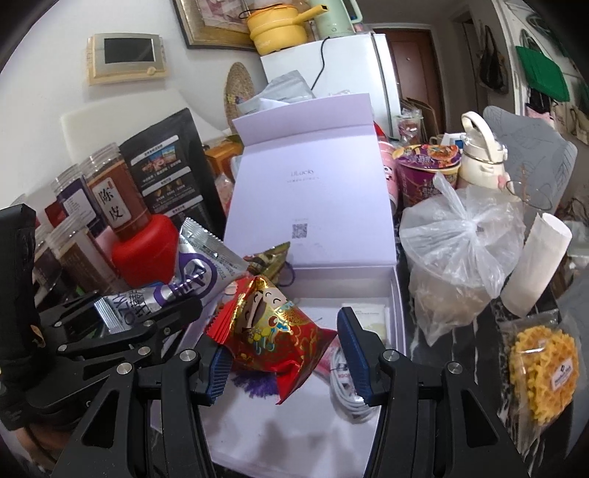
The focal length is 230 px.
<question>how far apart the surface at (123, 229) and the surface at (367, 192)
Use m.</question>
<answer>It's about 0.305 m.</answer>
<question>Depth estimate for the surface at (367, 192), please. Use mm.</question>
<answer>It's roughly 260 mm from the lens.</answer>
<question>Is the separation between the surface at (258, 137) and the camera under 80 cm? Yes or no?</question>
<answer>Yes</answer>
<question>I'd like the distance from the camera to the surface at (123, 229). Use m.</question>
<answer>The depth is 0.224 m.</answer>
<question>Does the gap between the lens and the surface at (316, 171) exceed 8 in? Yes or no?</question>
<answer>Yes</answer>
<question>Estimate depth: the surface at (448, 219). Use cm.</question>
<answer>Approximately 19.1 cm.</answer>
